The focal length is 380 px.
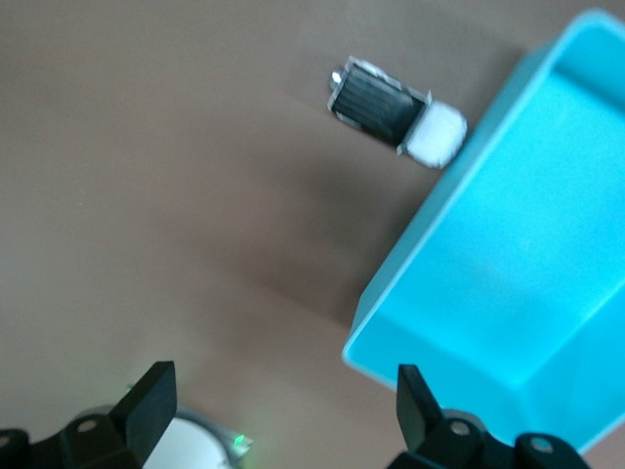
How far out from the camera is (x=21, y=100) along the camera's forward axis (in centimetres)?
42.3

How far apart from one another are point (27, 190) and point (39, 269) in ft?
0.36

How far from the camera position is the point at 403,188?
1.275ft

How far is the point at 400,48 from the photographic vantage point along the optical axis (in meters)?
0.35

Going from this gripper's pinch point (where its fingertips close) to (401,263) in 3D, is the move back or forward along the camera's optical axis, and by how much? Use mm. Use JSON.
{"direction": "forward", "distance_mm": 153}

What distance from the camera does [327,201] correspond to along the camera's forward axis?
0.41 meters

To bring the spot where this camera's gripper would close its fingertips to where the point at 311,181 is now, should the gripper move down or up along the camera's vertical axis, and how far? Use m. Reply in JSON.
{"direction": "up", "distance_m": 0.118}

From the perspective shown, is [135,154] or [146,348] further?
[146,348]

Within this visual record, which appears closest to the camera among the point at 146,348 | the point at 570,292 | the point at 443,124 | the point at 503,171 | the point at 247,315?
the point at 443,124

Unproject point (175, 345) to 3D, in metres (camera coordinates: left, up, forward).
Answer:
(0.189, -0.148, 0.509)

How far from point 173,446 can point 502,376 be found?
43.9 cm

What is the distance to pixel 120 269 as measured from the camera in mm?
481

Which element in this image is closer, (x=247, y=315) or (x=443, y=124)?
(x=443, y=124)

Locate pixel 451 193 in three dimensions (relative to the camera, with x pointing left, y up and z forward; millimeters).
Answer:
(-105, 32, 289)

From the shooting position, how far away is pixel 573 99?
1.107 feet

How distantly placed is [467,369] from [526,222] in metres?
0.18

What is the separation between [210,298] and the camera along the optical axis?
0.47m

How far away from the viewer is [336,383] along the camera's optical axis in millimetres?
486

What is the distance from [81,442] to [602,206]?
438 mm

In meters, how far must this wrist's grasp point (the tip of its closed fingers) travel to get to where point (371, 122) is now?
0.26

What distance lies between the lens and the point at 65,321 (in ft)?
1.73

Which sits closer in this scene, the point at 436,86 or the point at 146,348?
the point at 436,86

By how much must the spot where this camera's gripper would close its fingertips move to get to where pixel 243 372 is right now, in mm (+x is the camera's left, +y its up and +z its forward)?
(85, -124, 342)

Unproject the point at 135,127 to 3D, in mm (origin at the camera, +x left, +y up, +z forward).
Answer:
(197, 119, 412)

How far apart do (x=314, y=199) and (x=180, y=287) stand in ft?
0.69

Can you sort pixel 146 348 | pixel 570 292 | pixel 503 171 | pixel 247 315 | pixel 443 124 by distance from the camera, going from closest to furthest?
pixel 443 124
pixel 503 171
pixel 570 292
pixel 247 315
pixel 146 348

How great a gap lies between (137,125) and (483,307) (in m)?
0.43
